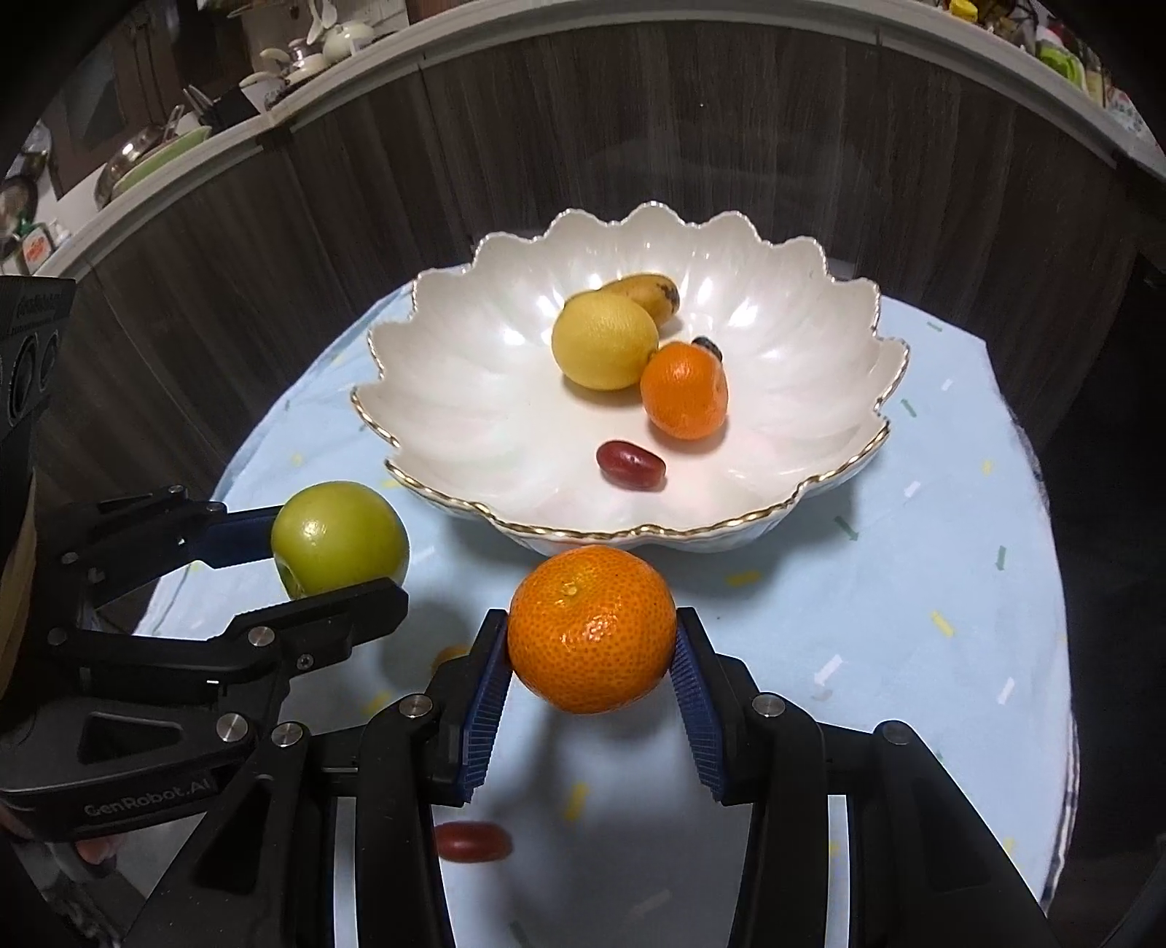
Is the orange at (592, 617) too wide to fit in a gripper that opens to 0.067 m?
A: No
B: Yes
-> A
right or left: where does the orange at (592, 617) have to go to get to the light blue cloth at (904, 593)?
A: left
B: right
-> B
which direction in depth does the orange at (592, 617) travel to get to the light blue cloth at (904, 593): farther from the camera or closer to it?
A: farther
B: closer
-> A
